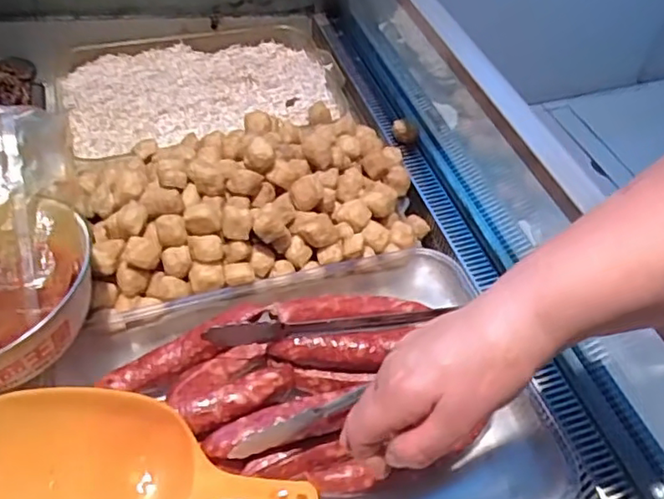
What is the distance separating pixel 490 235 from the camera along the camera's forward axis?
69.6 centimetres

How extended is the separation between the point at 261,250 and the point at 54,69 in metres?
0.46

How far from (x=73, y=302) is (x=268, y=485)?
22.3cm

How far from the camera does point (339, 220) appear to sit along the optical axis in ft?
2.24

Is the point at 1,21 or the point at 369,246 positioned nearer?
the point at 369,246

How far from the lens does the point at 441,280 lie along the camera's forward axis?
668 millimetres

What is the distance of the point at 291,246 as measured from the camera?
0.64 m

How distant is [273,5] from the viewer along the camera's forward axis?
917mm

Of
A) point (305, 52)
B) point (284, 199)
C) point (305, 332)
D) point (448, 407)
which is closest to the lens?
point (448, 407)

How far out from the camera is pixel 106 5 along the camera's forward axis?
0.84 metres

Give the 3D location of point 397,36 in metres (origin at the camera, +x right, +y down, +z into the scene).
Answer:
(0.097, -0.315, 0.914)

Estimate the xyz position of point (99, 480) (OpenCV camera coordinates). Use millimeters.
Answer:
(-186, 185, 494)

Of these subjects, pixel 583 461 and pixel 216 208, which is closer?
pixel 583 461

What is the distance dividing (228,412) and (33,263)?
0.21 meters

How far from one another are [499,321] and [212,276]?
12.80 inches

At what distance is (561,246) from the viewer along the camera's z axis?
14.69 inches

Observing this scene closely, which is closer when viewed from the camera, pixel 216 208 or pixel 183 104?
pixel 216 208

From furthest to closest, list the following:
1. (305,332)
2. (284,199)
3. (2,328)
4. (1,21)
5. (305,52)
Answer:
(305,52) > (1,21) > (284,199) > (305,332) > (2,328)

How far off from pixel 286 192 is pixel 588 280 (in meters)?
0.38

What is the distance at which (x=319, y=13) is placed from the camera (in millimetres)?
950

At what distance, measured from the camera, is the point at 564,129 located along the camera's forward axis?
1.95 metres

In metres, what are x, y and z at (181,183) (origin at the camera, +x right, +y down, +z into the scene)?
(-0.156, -0.068, 0.637)

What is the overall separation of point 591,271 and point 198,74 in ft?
2.15
